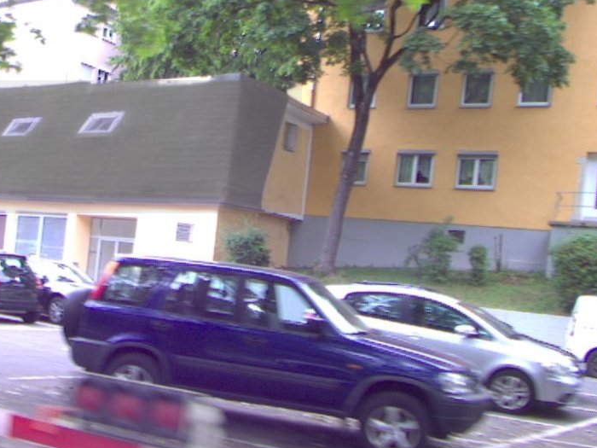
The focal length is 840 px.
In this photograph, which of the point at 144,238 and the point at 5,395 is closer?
the point at 5,395

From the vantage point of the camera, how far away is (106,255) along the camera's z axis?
1328 inches

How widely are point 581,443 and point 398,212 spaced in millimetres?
20899

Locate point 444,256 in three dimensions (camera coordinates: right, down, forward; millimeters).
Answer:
(4351, 995, 27152)

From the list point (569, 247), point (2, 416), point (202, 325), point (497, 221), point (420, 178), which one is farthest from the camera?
point (420, 178)

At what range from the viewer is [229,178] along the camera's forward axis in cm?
2821

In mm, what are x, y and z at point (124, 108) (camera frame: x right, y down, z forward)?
(-6457, -4102, 30810)

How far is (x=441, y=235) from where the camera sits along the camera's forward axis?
27527 millimetres

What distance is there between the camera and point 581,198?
96.2ft

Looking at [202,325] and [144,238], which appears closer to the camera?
[202,325]

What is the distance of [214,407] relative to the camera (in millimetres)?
9873

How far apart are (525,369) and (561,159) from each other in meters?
18.5

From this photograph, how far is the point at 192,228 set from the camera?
90.4 feet

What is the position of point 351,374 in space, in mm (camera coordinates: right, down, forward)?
(478, 1356, 8020)

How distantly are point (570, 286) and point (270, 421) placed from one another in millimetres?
15995

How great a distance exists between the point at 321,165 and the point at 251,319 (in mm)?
24172

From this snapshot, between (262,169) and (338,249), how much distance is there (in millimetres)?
4068

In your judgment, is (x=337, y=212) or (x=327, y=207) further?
(x=327, y=207)

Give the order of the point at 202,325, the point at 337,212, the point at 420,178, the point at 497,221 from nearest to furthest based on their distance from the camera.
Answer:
the point at 202,325 → the point at 337,212 → the point at 497,221 → the point at 420,178

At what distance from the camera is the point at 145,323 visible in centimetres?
850

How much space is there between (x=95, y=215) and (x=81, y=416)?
2420cm

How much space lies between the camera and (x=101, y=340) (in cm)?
860

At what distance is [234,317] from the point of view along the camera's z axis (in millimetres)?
8381
